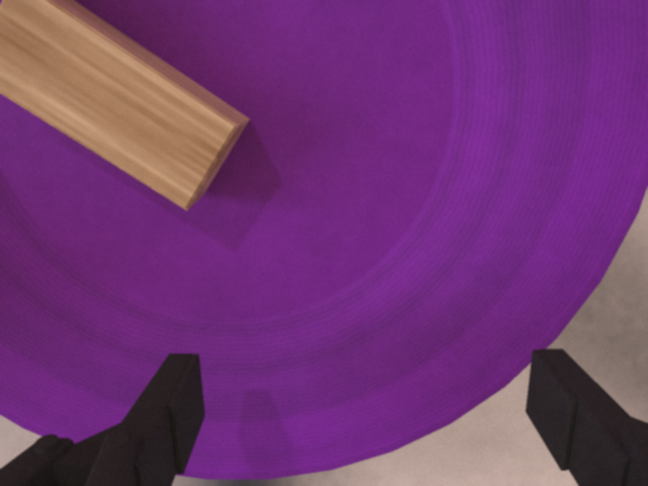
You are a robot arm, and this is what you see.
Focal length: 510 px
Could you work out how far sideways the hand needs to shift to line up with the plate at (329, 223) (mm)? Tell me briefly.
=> My estimate is 10 mm to the left.
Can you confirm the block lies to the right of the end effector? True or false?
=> False
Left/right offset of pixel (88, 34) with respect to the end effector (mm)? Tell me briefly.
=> Roughly 76 mm to the left.
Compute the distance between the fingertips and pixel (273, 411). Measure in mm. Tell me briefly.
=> It's 51 mm.
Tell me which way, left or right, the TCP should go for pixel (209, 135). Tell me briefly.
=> Pretty sure it's left.
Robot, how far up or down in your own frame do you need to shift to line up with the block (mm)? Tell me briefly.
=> Target offset 81 mm up.
